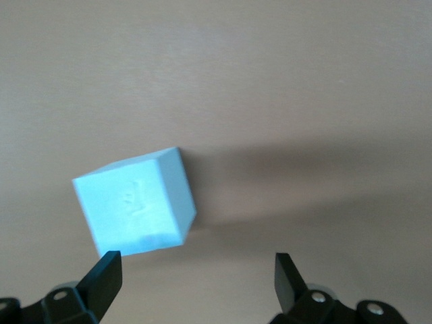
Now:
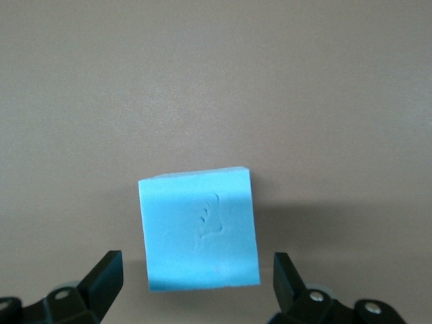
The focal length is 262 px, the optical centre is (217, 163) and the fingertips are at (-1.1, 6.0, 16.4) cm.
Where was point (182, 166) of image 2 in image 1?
[128, 152]
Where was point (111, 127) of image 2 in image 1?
[63, 128]
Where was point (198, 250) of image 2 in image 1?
[130, 225]
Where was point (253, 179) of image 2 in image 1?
[187, 155]
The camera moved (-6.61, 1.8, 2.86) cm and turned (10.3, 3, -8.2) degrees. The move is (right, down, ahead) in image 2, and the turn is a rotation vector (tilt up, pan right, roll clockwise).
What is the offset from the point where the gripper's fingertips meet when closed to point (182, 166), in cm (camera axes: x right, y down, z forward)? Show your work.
In image 1: (128, 152)
Lens distortion: small
Without the rotation = (128, 152) rotated by (-10.3, -3, 8.2) degrees = (111, 185)
Shift in x = 111 - 182 = -71 px
Pixels from centre = 111 - 217 = -106 px
Depth = (focal length * move right - pixels from centre * move ahead) / shift = (262 * (-6.61) - (-106) * 2.86) / (-71) = (-1731.82 - (-303.16)) / (-71) = -1428.66 / (-71) = 20.1 cm
Right of the camera = (x - centre x) * depth / focal length = (182 - 217) * 20.1 / 262 = -2.7 cm
Down from the camera = (y - centre y) * depth / focal length = (166 - 163) * 20.1 / 262 = 0.2 cm
Offset = (right, down, depth) - fingertips = (-2.7, 0.2, 20.1) - (-1.1, 6.0, 16.4) = (-1.6, -5.8, 3.7) cm
Between the fingers? no
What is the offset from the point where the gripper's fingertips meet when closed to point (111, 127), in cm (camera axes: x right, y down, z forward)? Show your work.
In image 1: (63, 128)
Lens distortion: small
Without the rotation = (63, 128) rotated by (-10.3, -3, 8.2) degrees = (50, 152)
Shift in x = 50 - 111 = -61 px
Pixels from centre = 50 - 217 = -167 px
Depth = (focal length * move right - pixels from centre * move ahead) / shift = (262 * (-6.61) - (-167) * 2.86) / (-61) = (-1731.82 - (-477.62)) / (-61) = -1254.2 / (-61) = 20.6 cm
Right of the camera = (x - centre x) * depth / focal length = (111 - 217) * 20.6 / 262 = -8.3 cm
Down from the camera = (y - centre y) * depth / focal length = (127 - 163) * 20.6 / 262 = -2.8 cm
Offset = (right, down, depth) - fingertips = (-8.3, -2.8, 20.6) - (-1.1, 6.0, 16.4) = (-7.2, -8.8, 4.2) cm
Between the fingers? no
